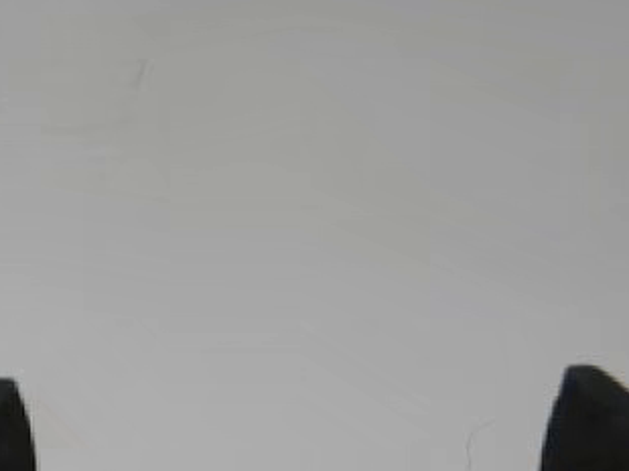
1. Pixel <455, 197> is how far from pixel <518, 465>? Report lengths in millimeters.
roughly 120 millimetres
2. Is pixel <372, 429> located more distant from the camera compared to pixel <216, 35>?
no
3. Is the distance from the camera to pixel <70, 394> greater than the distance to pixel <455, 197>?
no
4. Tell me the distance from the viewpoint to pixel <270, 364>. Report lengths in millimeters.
Roughly 367 millimetres from the viewpoint.
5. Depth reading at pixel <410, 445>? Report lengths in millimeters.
Pixel <410, 445> sits about 349 millimetres away.
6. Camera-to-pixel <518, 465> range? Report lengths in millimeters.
Approximately 345 millimetres.
